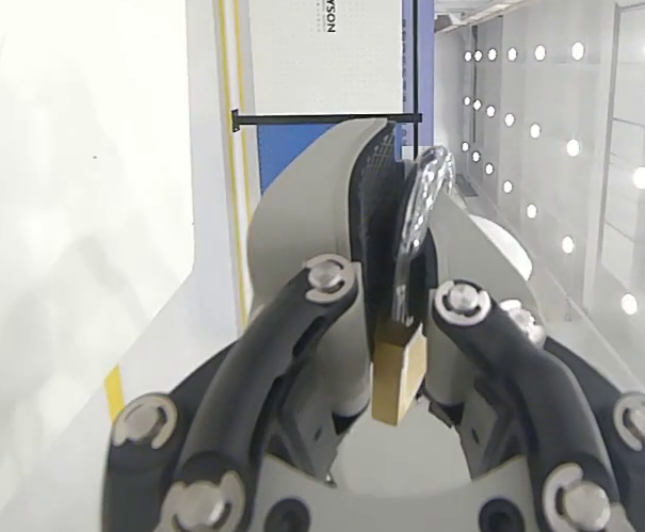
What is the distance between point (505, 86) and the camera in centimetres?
1214.4

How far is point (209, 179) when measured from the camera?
2.993m

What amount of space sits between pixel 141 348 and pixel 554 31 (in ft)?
39.311

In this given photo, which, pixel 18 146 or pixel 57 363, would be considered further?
pixel 57 363

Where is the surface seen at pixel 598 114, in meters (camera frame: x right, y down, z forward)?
(5.773, -3.096, 9.644)

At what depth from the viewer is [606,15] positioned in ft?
30.037

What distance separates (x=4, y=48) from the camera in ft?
1.113

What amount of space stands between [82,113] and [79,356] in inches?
8.16

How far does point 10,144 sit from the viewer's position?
1.176ft

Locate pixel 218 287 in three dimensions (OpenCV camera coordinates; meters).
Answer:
(-0.618, 0.118, 3.260)

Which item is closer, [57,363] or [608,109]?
[57,363]

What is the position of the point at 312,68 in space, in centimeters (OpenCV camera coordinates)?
(-7.6, -126.1, 318.4)

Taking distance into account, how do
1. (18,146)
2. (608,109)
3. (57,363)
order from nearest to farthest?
(18,146)
(57,363)
(608,109)

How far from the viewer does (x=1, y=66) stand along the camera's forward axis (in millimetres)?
338

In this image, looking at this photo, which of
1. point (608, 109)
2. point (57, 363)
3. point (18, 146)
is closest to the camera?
point (18, 146)

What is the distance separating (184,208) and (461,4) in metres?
12.775

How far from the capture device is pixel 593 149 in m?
10.033

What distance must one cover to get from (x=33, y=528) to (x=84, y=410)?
13.71 inches

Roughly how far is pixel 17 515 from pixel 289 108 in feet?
8.234

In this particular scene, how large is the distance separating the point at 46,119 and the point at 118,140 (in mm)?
119

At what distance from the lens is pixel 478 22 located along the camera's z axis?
11.833 metres

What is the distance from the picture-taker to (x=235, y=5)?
310.8cm
